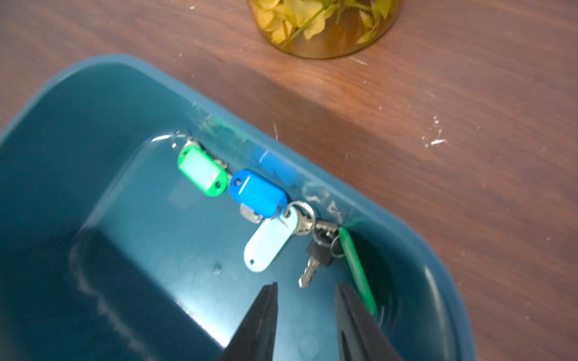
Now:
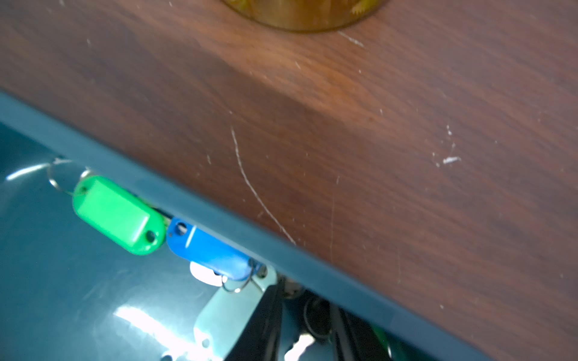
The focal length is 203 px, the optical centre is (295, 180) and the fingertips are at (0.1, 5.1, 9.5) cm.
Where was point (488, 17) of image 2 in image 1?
[469, 36]
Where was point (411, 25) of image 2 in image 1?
[404, 47]
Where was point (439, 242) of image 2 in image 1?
[428, 204]
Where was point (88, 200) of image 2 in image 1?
[186, 160]
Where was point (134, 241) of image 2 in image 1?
[208, 187]
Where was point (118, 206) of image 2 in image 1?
[202, 165]
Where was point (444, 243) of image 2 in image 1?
[433, 206]
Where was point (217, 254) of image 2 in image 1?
[257, 200]
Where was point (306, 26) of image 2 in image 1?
[326, 55]
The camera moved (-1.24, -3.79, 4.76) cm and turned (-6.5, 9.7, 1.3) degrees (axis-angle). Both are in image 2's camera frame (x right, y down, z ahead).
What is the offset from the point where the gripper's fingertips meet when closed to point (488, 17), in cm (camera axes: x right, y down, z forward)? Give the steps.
Same point in image 1: (469, 36)
Lens distortion: small
Without the rotation = (469, 36) rotated by (6.5, -9.7, -1.3) degrees = (425, 16)
Parallax in x = 425 - 488 = -63 px
Pixels from centre = 425 - 295 = 130 px
Depth = (focal length * move right - pixels from centre * move ahead) / parallax = (203 * (-1.24) - 130 * 4.76) / (-63) = (-251.72 - 618.8) / (-63) = -870.52 / (-63) = 13.8 cm
Right of the camera ~ 13.1 cm
Down from the camera ~ -10.4 cm
From the fingertips = (right, down, depth) - fingertips = (13.1, -10.4, 13.8) - (0.1, 5.1, 9.5) = (13.0, -15.5, 4.3) cm
Would the fingertips close on that exact spot? no
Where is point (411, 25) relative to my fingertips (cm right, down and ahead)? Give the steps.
Same point in image 1: (404, 47)
Lens distortion: small
Without the rotation = (404, 47) rotated by (6.5, -9.7, -1.3) degrees = (367, 21)
Parallax in x = 367 - 411 = -44 px
Pixels from centre = 367 - 295 = 72 px
Depth = (focal length * move right - pixels from centre * move ahead) / parallax = (203 * (-1.24) - 72 * 4.76) / (-44) = (-251.72 - 342.72) / (-44) = -594.44 / (-44) = 13.5 cm
Right of the camera ~ 7.6 cm
Down from the camera ~ -9.6 cm
From the fingertips = (right, down, depth) - fingertips = (7.6, -9.6, 13.5) - (0.1, 5.1, 9.5) = (7.5, -14.7, 4.0) cm
Would the fingertips close on that exact spot? no
